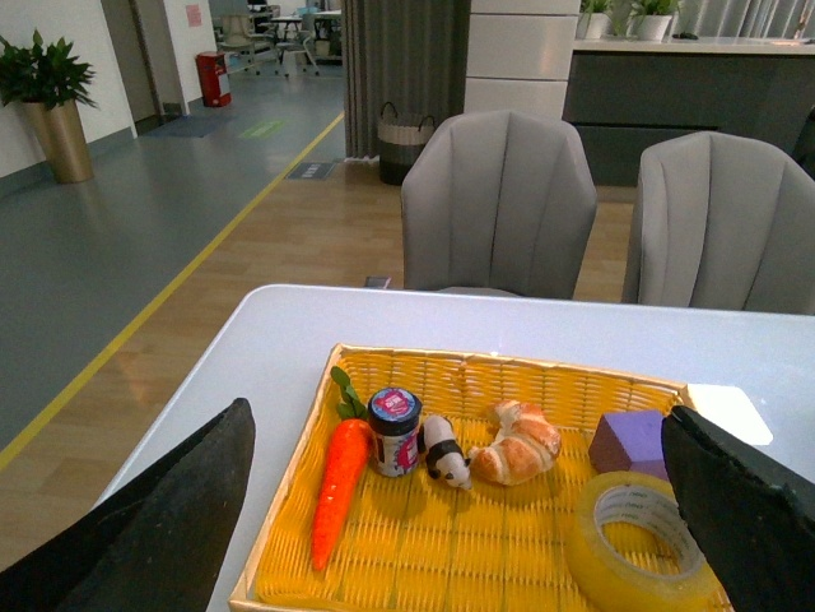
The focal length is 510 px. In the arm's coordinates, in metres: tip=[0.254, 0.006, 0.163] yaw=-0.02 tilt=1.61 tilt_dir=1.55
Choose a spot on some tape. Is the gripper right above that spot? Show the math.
Tape: pixel (637, 542)
Going straight down, the gripper lands: below the picture
Gap right in the picture ≈ 0.202 m
Gap up in the picture ≈ 0.216 m
Picture right, in the arm's axes = (cos(yaw), sin(yaw)) = (cos(-0.02), sin(-0.02)) = (1.000, -0.020)
Picture up, in the arm's axes = (-sin(yaw), cos(yaw)) = (0.020, 1.000)
Move = gap right * picture right + gap up * picture up = 0.202 * (1.000, -0.020) + 0.216 * (0.020, 1.000) = (0.206, 0.212) m
Goal = tip + move = (0.254, 0.006) + (0.206, 0.212) = (0.460, 0.218) m
Distance to move = sqrt(0.206^2 + 0.212^2) = 0.296 m
Lined up (within 0.02 m)? 0.296 >= 0.02, so no
